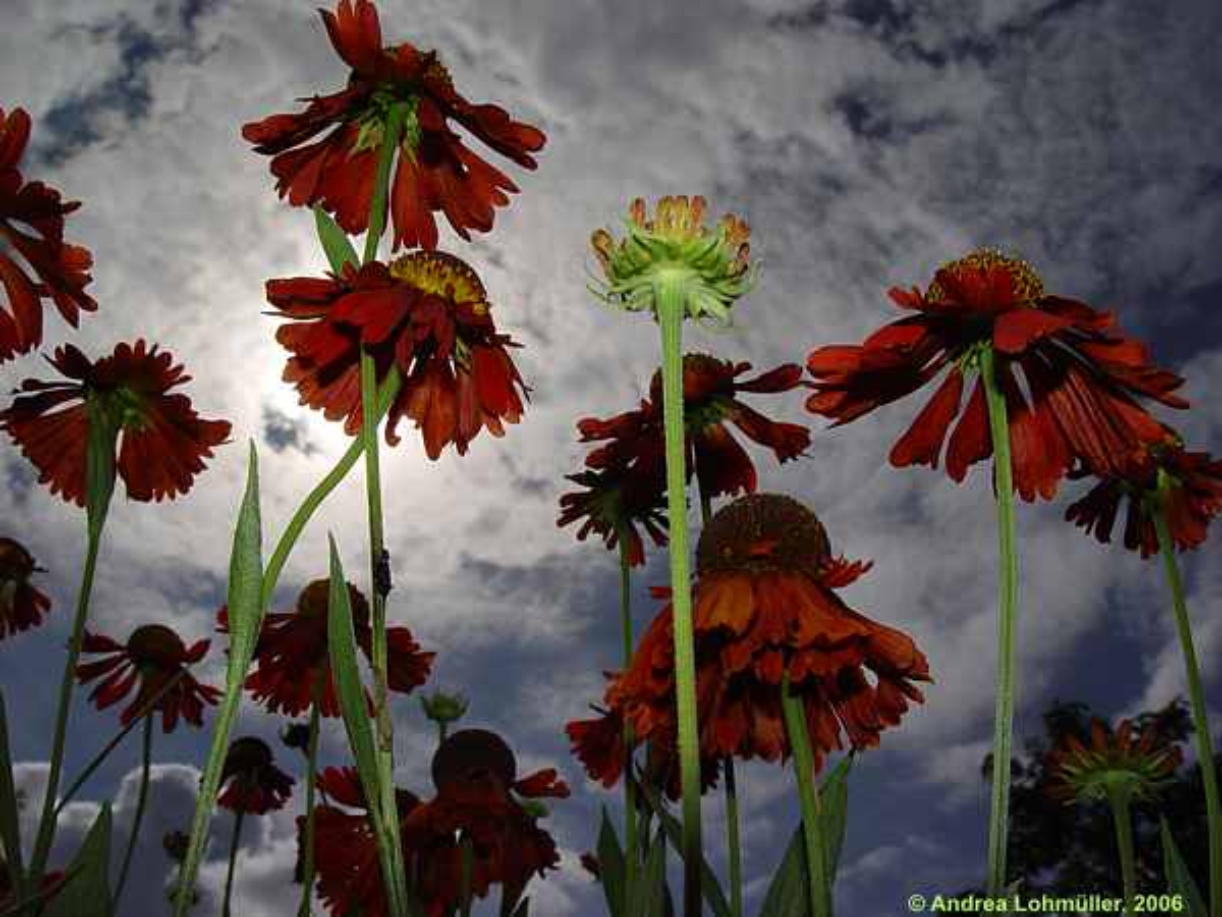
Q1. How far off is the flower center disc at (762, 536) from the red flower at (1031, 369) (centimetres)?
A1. 5.2 cm

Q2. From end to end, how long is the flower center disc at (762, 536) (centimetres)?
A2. 2.0 cm

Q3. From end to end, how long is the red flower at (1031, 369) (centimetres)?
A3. 5.7 cm

